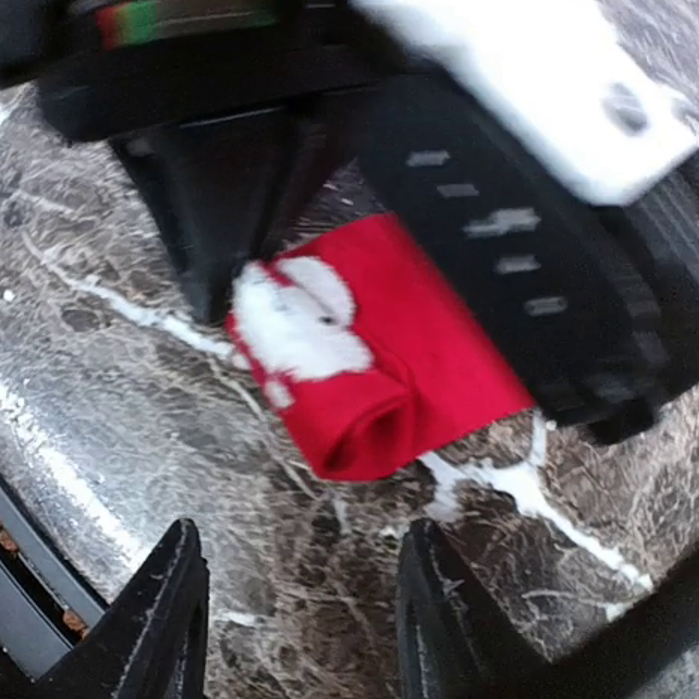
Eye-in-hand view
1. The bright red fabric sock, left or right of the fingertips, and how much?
Right: 0.012 metres
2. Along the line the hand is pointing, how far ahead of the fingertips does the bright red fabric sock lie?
0.049 metres
